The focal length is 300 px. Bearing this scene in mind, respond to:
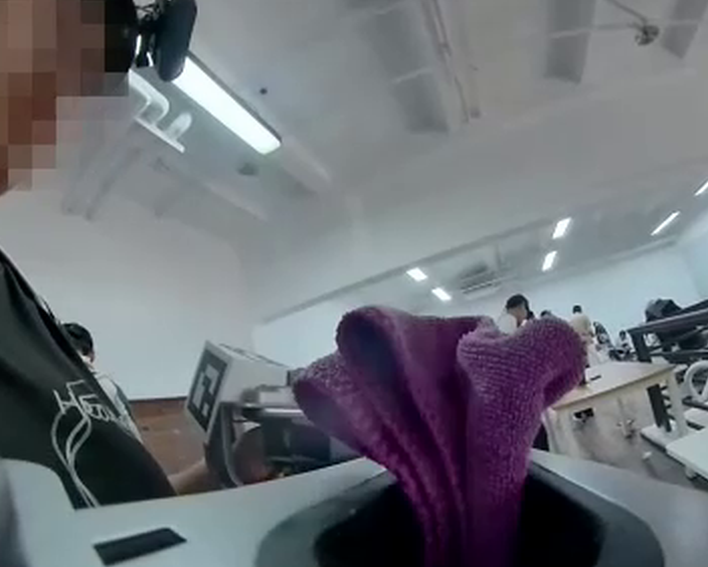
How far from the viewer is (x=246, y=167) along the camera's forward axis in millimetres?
2486

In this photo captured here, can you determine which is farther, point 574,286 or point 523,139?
point 574,286

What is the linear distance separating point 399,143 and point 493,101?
1098 mm

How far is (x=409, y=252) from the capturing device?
115.09 inches

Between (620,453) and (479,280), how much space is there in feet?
13.540

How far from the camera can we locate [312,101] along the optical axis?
8.454 ft

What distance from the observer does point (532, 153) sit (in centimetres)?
254.8

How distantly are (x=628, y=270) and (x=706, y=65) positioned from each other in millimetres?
3956

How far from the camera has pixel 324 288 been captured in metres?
3.282

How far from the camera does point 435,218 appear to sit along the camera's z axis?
2878 mm

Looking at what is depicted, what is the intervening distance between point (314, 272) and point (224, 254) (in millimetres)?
1222

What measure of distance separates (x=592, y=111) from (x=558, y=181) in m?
1.012

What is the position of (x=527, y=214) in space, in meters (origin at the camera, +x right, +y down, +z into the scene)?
(1.564, -0.683, 2.466)

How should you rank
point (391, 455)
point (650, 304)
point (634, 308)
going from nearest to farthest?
point (391, 455), point (650, 304), point (634, 308)

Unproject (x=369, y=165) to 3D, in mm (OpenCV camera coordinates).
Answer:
(120, -1309, 3372)

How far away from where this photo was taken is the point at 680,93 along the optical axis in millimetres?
1811

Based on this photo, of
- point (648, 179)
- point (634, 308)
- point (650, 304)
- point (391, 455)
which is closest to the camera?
point (391, 455)

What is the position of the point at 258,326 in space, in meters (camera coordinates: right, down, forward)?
(-1.129, 0.491, 3.714)

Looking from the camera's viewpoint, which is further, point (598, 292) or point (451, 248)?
point (598, 292)

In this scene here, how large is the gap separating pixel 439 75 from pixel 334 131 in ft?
3.652

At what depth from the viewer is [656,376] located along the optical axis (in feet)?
3.728

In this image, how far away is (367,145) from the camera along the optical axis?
10.306ft

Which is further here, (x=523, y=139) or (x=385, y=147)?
(x=385, y=147)
